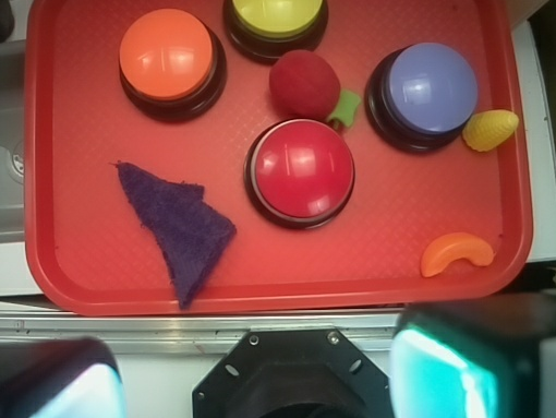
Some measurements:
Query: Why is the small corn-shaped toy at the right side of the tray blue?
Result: The corn-shaped toy is actually yellow, not blue.
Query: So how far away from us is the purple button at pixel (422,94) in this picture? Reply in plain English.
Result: The depth is 0.271 metres.
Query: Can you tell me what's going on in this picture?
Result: A camera looks down at a red tray holding four colourful dome-shaped buttons, a dark purple cloth and a few small toy food pieces, with parts of a gripper visible along the bottom edge.
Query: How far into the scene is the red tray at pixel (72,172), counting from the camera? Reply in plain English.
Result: Roughly 0.288 metres.
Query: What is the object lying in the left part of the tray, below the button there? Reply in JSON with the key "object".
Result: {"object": "dark purple cloth"}
